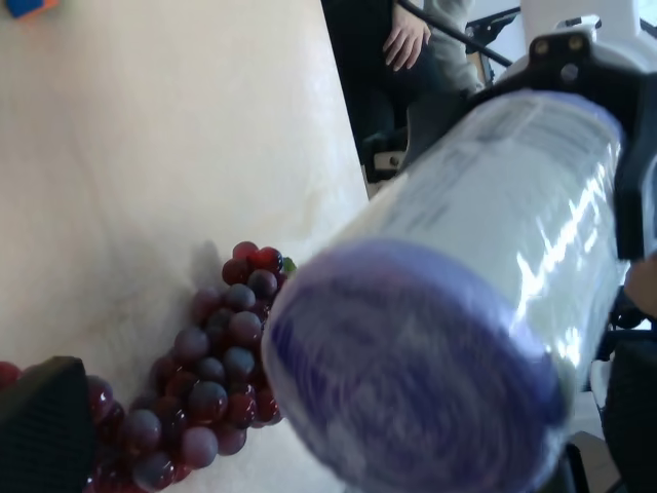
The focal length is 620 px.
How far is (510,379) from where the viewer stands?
0.107 meters

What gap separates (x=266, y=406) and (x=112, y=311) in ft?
0.292

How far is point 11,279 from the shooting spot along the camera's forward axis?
25.2 cm

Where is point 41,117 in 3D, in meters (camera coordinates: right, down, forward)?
(-0.131, -0.059, 0.285)

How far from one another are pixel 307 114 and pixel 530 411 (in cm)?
57.2

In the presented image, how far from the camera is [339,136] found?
75.3cm

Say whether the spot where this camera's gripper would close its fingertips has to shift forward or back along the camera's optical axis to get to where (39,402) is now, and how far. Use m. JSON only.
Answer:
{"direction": "back", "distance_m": 0.020}

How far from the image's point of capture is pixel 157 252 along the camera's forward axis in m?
0.349

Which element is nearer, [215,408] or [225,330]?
[215,408]

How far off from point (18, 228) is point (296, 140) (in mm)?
368

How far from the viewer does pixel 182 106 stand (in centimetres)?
40.8

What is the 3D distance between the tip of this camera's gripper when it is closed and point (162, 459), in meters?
0.172

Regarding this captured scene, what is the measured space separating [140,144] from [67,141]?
5.9 cm

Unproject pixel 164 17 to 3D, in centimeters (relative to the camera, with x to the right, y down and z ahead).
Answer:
(-10.8, -14.9, 40.8)

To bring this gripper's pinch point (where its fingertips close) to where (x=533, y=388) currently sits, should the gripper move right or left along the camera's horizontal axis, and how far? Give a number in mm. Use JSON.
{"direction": "right", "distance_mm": 31}

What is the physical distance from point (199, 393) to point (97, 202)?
0.107 m

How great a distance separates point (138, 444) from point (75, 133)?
5.91 inches

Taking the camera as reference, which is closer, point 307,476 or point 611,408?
point 611,408

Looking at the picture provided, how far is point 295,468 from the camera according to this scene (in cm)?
45.8

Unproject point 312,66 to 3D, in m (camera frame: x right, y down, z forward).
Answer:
(-0.021, -0.203, 0.702)

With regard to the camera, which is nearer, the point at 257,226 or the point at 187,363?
the point at 187,363

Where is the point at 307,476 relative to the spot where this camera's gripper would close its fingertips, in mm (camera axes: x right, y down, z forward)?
(-22, 145, 357)

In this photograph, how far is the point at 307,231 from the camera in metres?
0.585

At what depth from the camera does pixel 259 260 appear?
40.1 centimetres

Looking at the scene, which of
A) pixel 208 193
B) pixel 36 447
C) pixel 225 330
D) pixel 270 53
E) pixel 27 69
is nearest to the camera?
pixel 36 447

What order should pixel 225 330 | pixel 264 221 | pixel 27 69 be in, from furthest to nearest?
pixel 264 221, pixel 225 330, pixel 27 69

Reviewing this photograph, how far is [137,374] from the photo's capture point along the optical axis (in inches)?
12.26
